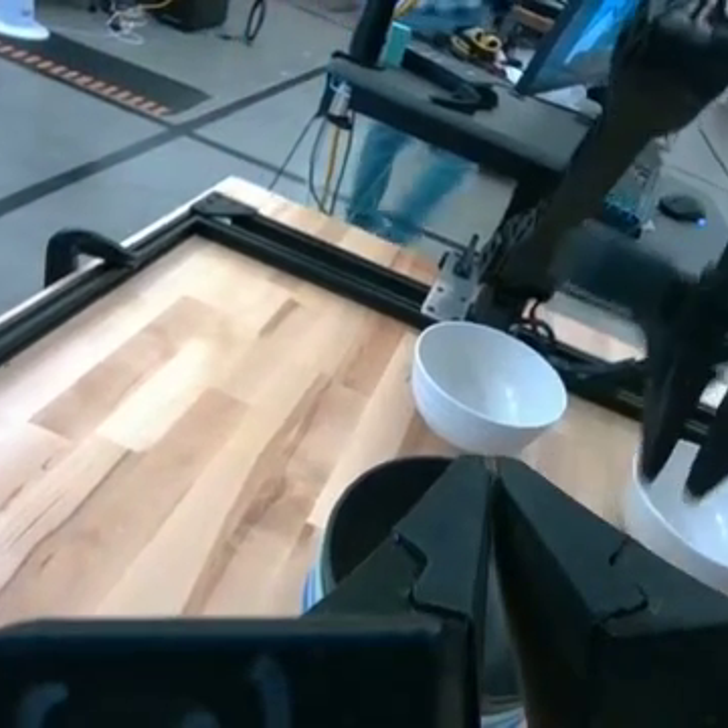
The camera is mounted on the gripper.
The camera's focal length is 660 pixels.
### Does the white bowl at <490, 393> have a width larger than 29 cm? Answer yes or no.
No

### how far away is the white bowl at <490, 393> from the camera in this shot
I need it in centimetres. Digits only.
66.7

